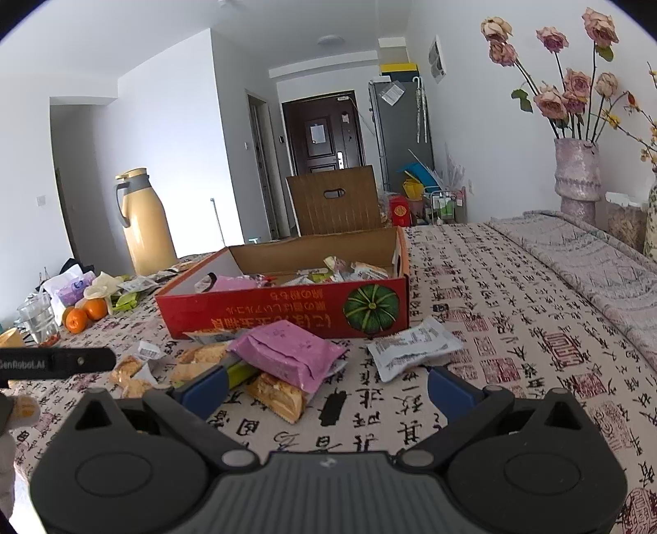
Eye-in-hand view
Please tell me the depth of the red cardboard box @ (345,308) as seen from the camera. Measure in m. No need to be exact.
About 0.32 meters from the camera.
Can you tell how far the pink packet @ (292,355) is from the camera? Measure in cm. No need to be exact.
About 25 centimeters from the camera.
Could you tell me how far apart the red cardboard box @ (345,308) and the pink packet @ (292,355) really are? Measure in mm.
Approximately 88 millimeters.
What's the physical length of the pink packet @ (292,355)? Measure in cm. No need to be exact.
Best guess, 8 centimeters.
